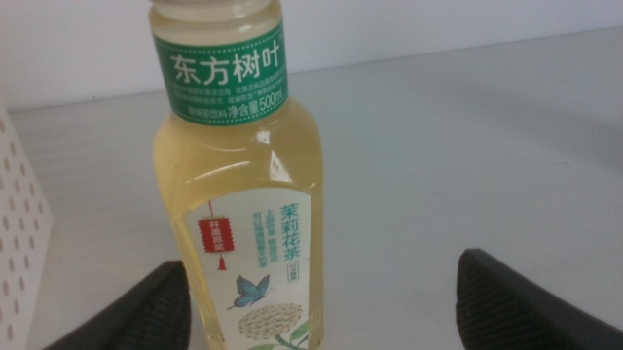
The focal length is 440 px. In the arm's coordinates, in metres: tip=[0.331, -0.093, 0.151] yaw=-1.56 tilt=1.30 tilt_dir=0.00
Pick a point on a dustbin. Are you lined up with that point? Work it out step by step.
Dustbin: at (15, 244)
Where the gripper would land if lowered vertically: below the picture
Error right in the picture ≈ -0.165 m
Error up in the picture ≈ 0.096 m
Picture right, in the arm's axes = (cos(yaw), sin(yaw)) = (cos(-1.56), sin(-1.56)) = (0.011, -1.000)
Picture up, in the arm's axes = (-sin(yaw), cos(yaw)) = (1.000, 0.011)
Move = error right × picture right + error up × picture up = -0.165 × (0.011, -1.000) + 0.096 × (1.000, 0.011) = (0.094, 0.166) m
Goal = tip + move = (0.331, -0.093) + (0.094, 0.166) = (0.425, 0.073) m
Length of the move = √(0.094² + 0.166²) = 0.191 m
Lined up (within 0.02 m)? 0.191 ≥ 0.02, so no
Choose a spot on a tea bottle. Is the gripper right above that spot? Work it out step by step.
Tea bottle: at (238, 195)
Where the gripper would land if lowered vertically: below the picture
Error right in the picture ≈ -0.029 m
Error up in the picture ≈ 0.035 m
Picture right, in the arm's axes = (cos(yaw), sin(yaw)) = (cos(-1.56), sin(-1.56)) = (0.011, -1.000)
Picture up, in the arm's axes = (-sin(yaw), cos(yaw)) = (1.000, 0.011)
Move = error right × picture right + error up × picture up = -0.029 × (0.011, -1.000) + 0.035 × (1.000, 0.011) = (0.035, 0.029) m
Goal = tip + move = (0.331, -0.093) + (0.035, 0.029) = (0.366, -0.064) m
Length of the move = √(0.035² + 0.029²) = 0.045 m
Lined up (within 0.02 m)? 0.045 ≥ 0.02, so no
